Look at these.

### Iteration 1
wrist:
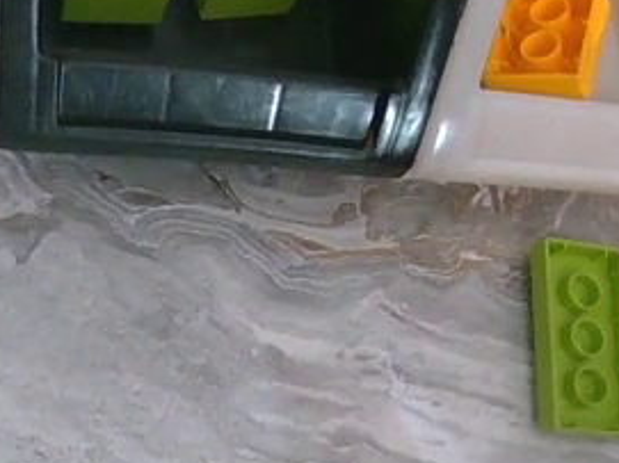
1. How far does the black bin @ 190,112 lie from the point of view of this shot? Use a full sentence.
From the viewpoint of this photo, the black bin @ 190,112 is 247 mm away.
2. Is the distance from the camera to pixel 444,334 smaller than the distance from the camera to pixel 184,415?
no
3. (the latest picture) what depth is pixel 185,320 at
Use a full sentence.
Pixel 185,320 sits 263 mm from the camera.

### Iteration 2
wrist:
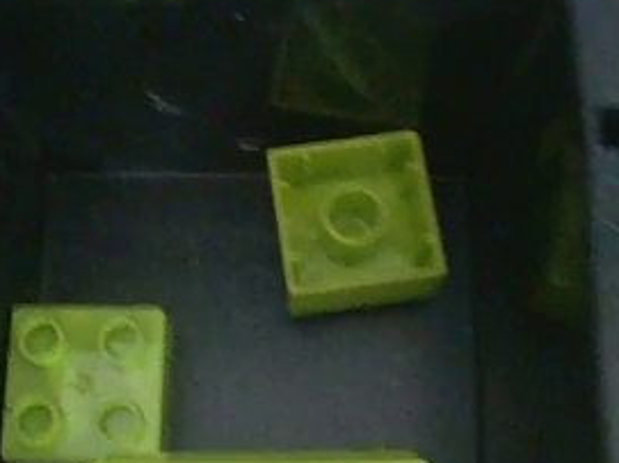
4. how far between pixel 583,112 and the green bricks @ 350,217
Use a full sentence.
The estimated distance from the green bricks @ 350,217 to pixel 583,112 is 64 mm.
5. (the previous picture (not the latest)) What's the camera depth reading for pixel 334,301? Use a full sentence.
The depth of pixel 334,301 is 282 mm.
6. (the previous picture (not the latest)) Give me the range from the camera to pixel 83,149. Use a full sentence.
The distance between the lens and pixel 83,149 is 243 mm.
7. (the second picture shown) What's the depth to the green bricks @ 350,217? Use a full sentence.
Along the camera's viewing axis, the green bricks @ 350,217 is 188 mm out.
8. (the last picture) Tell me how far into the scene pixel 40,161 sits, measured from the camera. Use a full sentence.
The camera sees pixel 40,161 at a depth of 199 mm.
